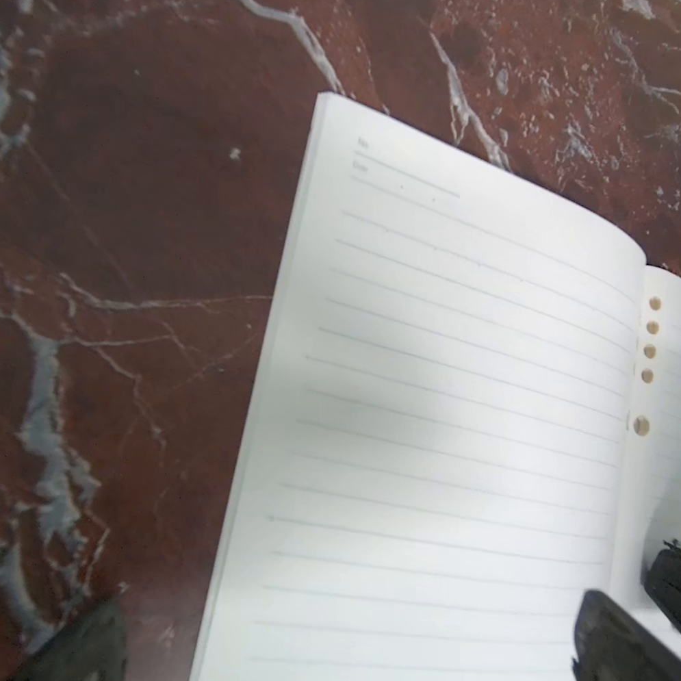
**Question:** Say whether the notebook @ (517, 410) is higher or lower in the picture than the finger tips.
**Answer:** higher

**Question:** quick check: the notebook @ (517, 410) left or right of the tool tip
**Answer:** right

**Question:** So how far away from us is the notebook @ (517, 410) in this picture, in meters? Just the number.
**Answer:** 0.160

